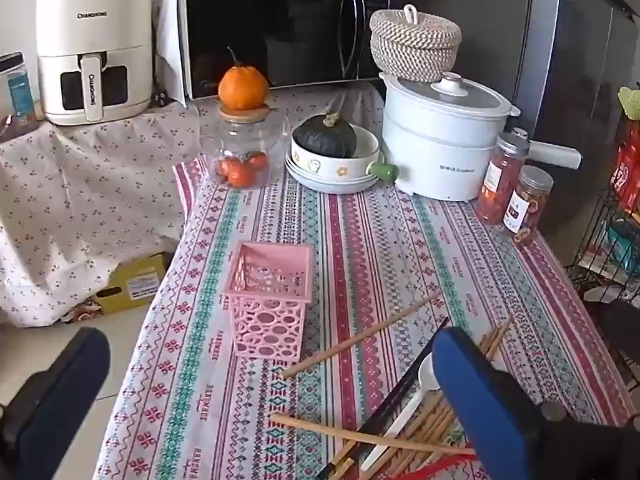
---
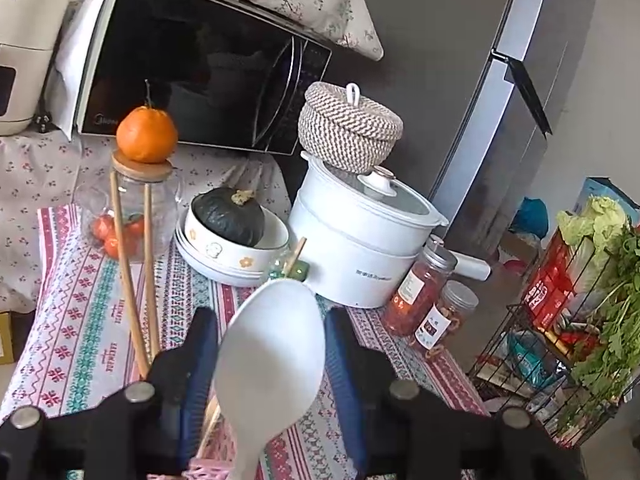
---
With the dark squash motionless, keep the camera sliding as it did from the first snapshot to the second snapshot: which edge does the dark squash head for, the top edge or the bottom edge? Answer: The bottom edge
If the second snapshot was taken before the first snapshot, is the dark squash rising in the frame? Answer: Yes
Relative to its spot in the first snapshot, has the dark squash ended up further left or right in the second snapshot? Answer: Left
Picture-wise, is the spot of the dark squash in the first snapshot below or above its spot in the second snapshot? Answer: Above
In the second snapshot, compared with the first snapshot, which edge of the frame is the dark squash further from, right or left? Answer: Right
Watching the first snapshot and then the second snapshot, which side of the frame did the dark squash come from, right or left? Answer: Right
